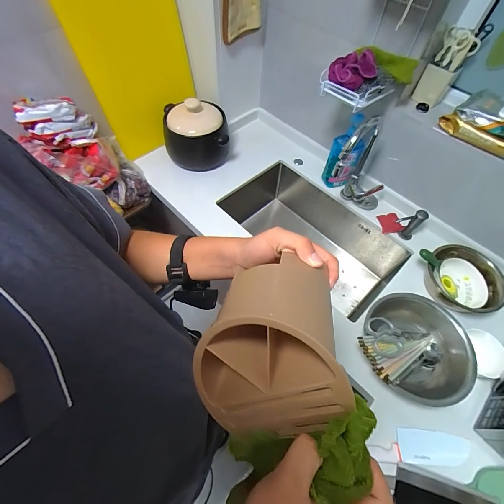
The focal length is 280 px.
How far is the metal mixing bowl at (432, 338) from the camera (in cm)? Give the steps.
Opposite edges: (361, 350), (474, 350)
Physical size ≈ 28.5 cm
Size in pixels = 474 - 361 = 113 px
Depth = focal length · physical size / size in pixels = 280 · 28.5 / 113 = 70.6 cm
